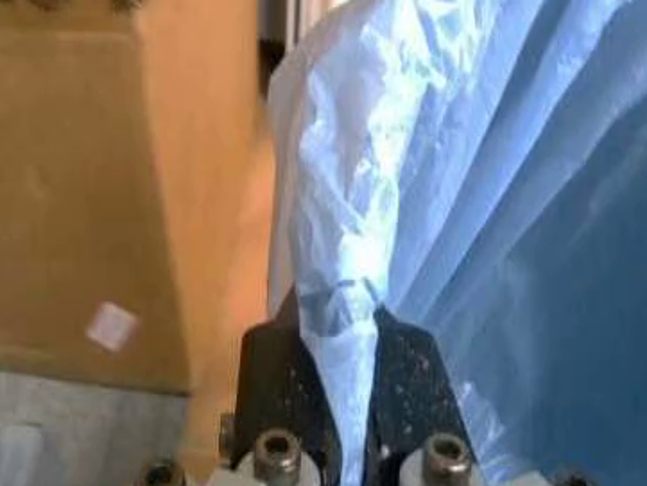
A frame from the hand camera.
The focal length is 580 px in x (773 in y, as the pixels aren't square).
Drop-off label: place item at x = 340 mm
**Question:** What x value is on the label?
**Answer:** 340 mm

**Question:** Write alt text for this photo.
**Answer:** Black gripper jaws pinching crinkled, translucent plastic beside brown cardboard.

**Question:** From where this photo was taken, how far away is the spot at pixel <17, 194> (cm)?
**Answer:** 38.6

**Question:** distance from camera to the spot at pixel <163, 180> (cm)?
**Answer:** 38.5

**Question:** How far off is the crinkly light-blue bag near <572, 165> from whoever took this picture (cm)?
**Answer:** 19.8

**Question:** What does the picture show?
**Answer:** A black gripper holds a bunched-up piece of translucent, bluish-white plastic, with brown cardboard and a grey floor to the left.

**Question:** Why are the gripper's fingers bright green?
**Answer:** The gripper's fingers are black, not green.

